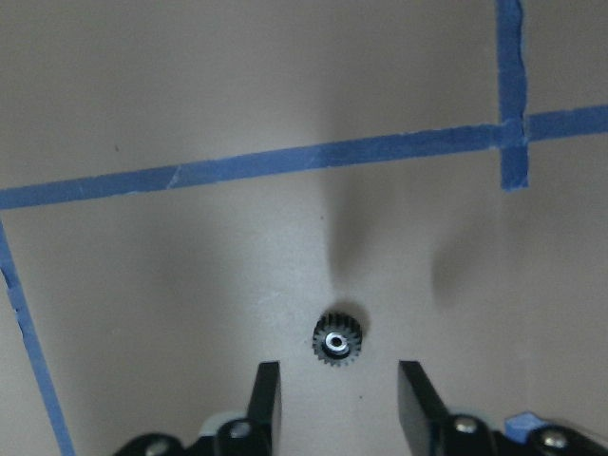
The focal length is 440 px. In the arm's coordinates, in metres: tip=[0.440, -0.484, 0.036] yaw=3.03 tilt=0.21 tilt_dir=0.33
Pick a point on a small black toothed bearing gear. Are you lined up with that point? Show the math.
Small black toothed bearing gear: at (336, 336)
Where the gripper would land: (348, 341)
Gap right in the image ≈ -0.005 m
Gap up in the image ≈ 0.002 m
Image right, in the arm's axes = (cos(yaw), sin(yaw)) = (cos(3.03), sin(3.03)) = (-0.994, 0.111)
Image up, in the arm's axes = (-sin(yaw), cos(yaw)) = (-0.111, -0.994)
Move = gap right × image right + gap up × image up = -0.005 × (-0.994, 0.111) + 0.002 × (-0.111, -0.994) = (0.005, -0.003) m
Target = tip + move = (0.440, -0.484) + (0.005, -0.003) = (0.445, -0.487) m
Distance to move = √(0.005² + (-0.003)²) = 0.006 m
Lined up (within 0.02 m)? 0.006 < 0.02, so yes
